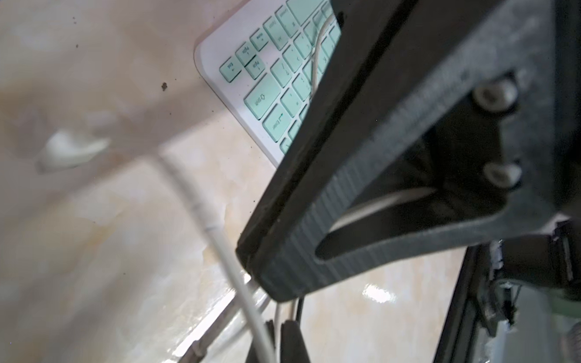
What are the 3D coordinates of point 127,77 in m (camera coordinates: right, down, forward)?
(-0.075, -0.045, 0.129)

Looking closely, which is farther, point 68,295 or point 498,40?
point 68,295

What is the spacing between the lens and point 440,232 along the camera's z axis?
0.251ft

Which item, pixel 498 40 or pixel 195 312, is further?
pixel 195 312

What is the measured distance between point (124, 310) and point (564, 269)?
440 millimetres

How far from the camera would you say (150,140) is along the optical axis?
0.435 ft

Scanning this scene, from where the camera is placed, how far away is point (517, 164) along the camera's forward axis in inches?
2.69

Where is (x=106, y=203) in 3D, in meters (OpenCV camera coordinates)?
(-0.077, 0.008, 0.117)

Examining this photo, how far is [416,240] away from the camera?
76mm

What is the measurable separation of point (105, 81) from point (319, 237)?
0.12 m

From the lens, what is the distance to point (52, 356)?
0.10m

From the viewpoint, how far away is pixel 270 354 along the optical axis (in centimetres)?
7.5

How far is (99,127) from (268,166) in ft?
0.30

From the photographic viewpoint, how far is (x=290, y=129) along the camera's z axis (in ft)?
0.63

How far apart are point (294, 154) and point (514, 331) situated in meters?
0.53

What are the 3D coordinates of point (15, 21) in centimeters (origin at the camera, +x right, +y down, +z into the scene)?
(-10.5, -5.7, 10.3)

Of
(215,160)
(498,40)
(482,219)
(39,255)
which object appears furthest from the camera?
(215,160)

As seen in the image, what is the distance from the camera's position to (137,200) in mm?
126

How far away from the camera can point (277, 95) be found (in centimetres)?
18.9

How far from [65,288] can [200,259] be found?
0.06m

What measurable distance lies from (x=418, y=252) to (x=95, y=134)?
0.13 m

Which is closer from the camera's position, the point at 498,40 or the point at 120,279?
the point at 498,40

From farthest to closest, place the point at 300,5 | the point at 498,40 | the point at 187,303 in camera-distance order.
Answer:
the point at 300,5, the point at 187,303, the point at 498,40
